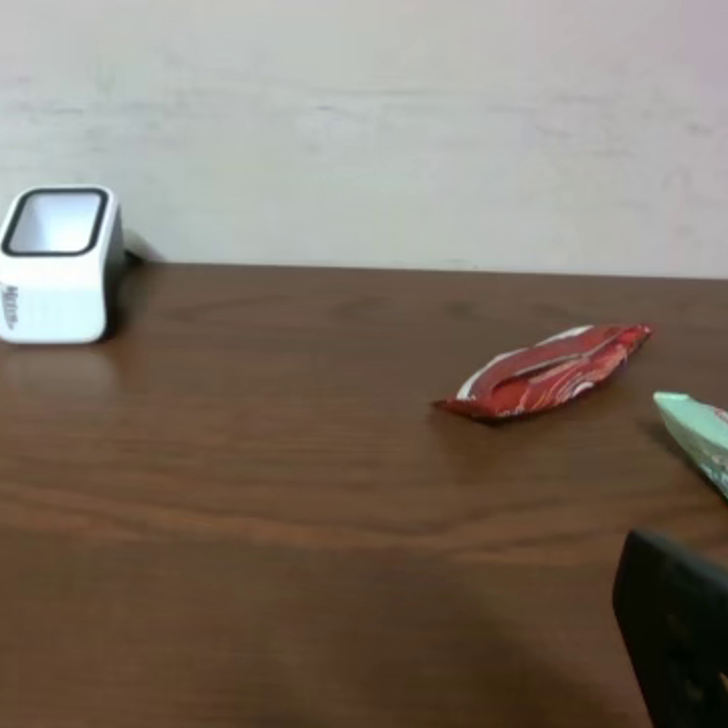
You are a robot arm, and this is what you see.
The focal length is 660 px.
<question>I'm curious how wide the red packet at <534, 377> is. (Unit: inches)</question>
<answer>1.6 inches</answer>
